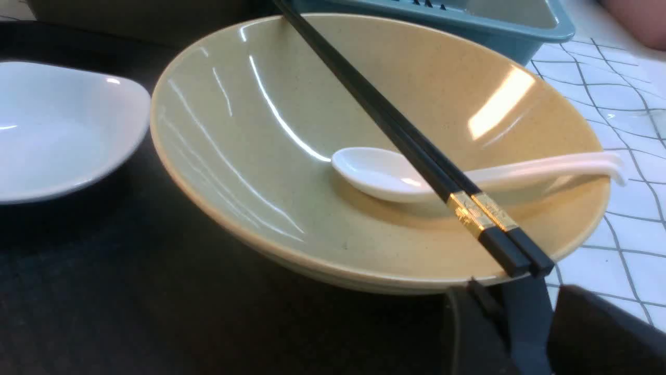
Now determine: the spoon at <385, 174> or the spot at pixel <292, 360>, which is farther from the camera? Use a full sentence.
Of the two, the spoon at <385, 174> and the spot at pixel <292, 360>, the farther is the spoon at <385, 174>.
